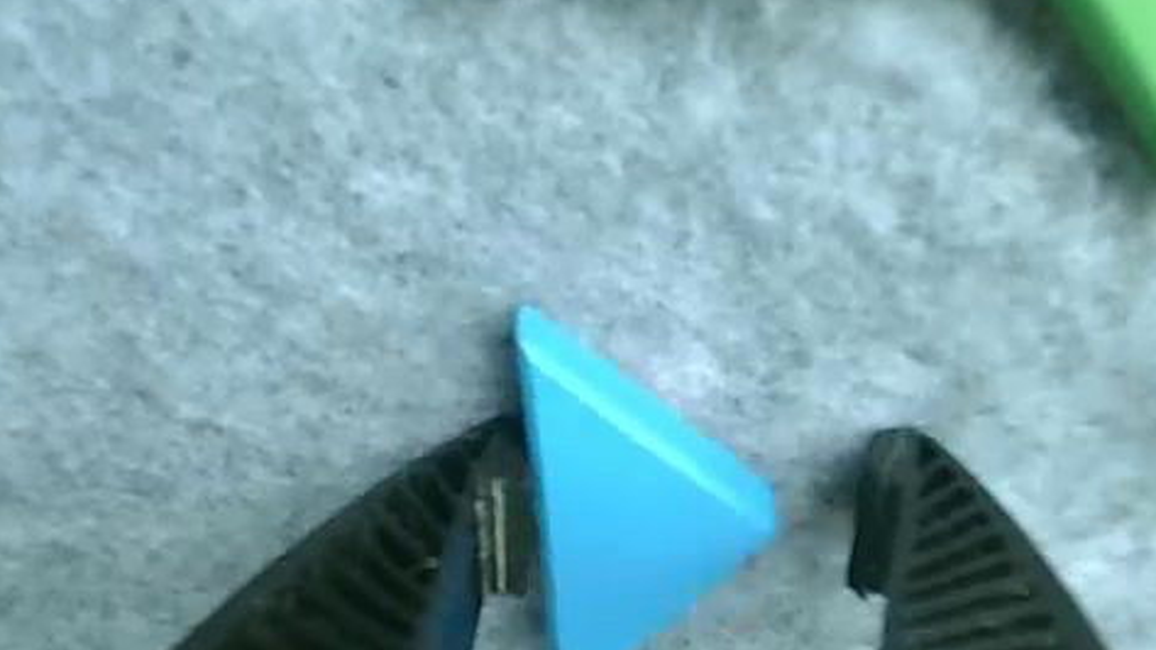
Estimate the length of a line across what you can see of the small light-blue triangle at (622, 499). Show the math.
Physical span ~ 2.4 cm
Opposite edges: (537, 509), (763, 483)
Span in the image = sqrt((763 - 537)**2 + (509 - 483)**2) = 227 px
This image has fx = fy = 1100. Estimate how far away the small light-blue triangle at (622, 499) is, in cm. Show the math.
Depth = focal length * physical span / span in the image = 1100 * 2.4 / 227 = 11.6 cm
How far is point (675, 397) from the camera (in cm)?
11.1
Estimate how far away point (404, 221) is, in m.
0.104
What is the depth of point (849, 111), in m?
0.098
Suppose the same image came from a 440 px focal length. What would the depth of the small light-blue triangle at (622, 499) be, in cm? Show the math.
Depth = focal length * physical span / span in the image = 440 * 2.4 / 227 = 4.7 cm
